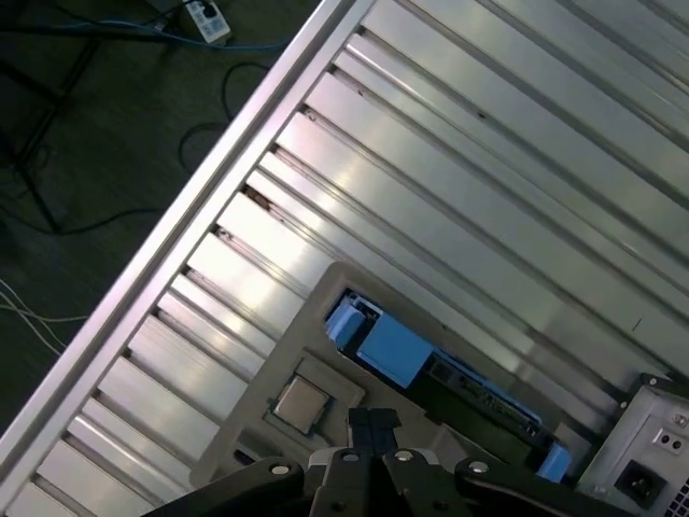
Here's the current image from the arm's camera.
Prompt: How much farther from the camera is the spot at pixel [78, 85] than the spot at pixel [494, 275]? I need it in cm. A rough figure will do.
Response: 83 centimeters

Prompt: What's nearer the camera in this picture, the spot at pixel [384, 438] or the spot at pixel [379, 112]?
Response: the spot at pixel [384, 438]

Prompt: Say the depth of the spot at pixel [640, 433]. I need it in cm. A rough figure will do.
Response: 32 centimeters

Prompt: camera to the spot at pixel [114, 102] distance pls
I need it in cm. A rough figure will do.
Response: 117 centimeters

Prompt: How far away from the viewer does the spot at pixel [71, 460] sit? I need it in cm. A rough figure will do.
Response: 33 centimeters

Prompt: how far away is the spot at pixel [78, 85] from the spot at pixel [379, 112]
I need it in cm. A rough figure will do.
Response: 118 centimeters

